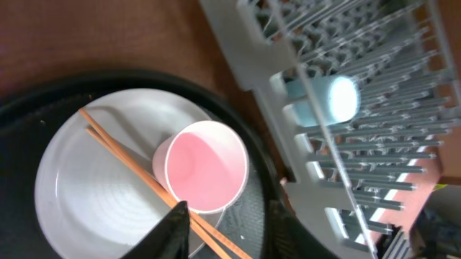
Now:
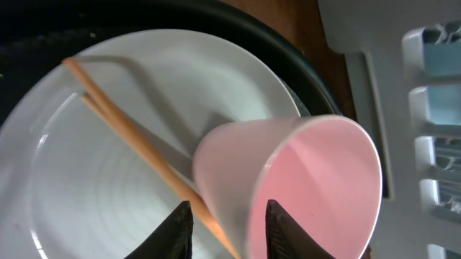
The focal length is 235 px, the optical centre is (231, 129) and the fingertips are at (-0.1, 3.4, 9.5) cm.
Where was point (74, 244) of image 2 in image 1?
[81, 216]
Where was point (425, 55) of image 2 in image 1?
[287, 87]
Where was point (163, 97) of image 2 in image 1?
[132, 126]
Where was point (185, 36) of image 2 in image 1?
[142, 91]
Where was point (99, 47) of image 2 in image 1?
[96, 102]
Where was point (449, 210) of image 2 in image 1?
[326, 179]
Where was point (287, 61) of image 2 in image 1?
[207, 99]
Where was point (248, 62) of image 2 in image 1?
[181, 102]
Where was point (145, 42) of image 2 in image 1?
[119, 97]
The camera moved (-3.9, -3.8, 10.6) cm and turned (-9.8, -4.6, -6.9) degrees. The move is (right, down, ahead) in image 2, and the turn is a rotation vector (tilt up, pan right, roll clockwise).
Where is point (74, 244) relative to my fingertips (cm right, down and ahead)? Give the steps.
Same point in image 1: (81, 216)
Lens distortion: small
Without the rotation = (81, 216) rotated by (9.8, 4.6, 6.9) degrees = (105, 154)
Parallax in y = 154 - 244 = -90 px
Pixels from centre = 154 - 129 = 25 px
Depth = (focal length · move down - pixels from centre · move ahead) / parallax = (235 · (-3.8) - 25 · 10.6) / (-90) = (-893 - 265) / (-90) = -1158 / (-90) = 12.9 cm
Right of the camera = (x - centre x) · depth / focal length = (74 - 231) · 12.9 / 235 = -8.6 cm
Down from the camera = (y - centre y) · depth / focal length = (244 - 129) · 12.9 / 235 = 6.3 cm
From the fingertips = (right, down, depth) - fingertips = (-8.6, 6.3, 12.9) - (-0.1, 3.4, 9.5) = (-8.5, 2.9, 3.4) cm
Would closing now pinch that exact spot? no
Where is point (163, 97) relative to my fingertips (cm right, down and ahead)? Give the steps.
Same point in image 1: (132, 126)
Lens distortion: small
Without the rotation = (132, 126) rotated by (9.8, 4.6, 6.9) degrees = (155, 75)
Parallax in y = 75 - 97 = -22 px
Pixels from centre = 75 - 129 = -54 px
Depth = (focal length · move down - pixels from centre · move ahead) / parallax = (235 · (-3.8) - (-54) · 10.6) / (-22) = (-893 - (-572.4)) / (-22) = -320.6 / (-22) = 14.6 cm
Right of the camera = (x - centre x) · depth / focal length = (163 - 231) · 14.6 / 235 = -4.2 cm
Down from the camera = (y - centre y) · depth / focal length = (97 - 129) · 14.6 / 235 = -2.0 cm
From the fingertips = (right, down, depth) - fingertips = (-4.2, -2.0, 14.6) - (-0.1, 3.4, 9.5) = (-4.1, -5.4, 5.1) cm
Would closing now pinch that exact spot? no
